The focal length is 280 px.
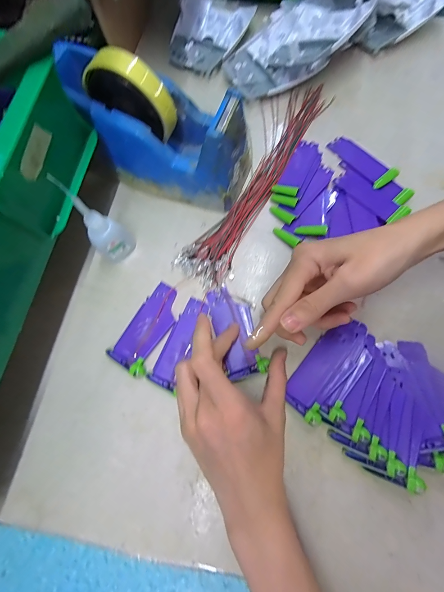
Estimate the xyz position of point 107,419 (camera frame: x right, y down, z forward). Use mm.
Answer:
(-105, 113, 261)

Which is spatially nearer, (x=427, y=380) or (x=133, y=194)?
(x=427, y=380)

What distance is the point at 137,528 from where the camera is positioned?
0.774 feet

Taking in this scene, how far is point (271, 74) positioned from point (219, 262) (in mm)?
252

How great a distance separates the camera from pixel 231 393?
0.20m

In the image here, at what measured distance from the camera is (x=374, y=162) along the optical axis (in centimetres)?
31.3

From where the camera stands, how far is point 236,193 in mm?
315

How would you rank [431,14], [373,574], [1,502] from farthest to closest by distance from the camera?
1. [431,14]
2. [1,502]
3. [373,574]

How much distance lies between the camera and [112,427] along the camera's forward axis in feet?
0.85

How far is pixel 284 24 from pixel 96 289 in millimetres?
392

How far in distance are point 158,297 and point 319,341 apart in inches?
6.46

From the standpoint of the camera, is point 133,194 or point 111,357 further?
point 133,194

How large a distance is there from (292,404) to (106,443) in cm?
17.1

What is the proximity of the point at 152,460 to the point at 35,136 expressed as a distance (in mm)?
275

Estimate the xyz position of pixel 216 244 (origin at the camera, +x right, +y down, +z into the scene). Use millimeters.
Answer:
(-5, -54, 297)

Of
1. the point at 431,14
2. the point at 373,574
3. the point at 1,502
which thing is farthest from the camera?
the point at 431,14

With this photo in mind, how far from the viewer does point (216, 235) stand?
0.30 m

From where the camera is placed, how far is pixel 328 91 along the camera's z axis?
34.5cm

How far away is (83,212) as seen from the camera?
236 mm

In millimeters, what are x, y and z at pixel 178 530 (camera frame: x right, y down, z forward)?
(-36, 193, 234)

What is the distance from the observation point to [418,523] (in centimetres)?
22.8

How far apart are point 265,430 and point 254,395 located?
0.160 ft

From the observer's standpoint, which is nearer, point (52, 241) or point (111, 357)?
point (52, 241)
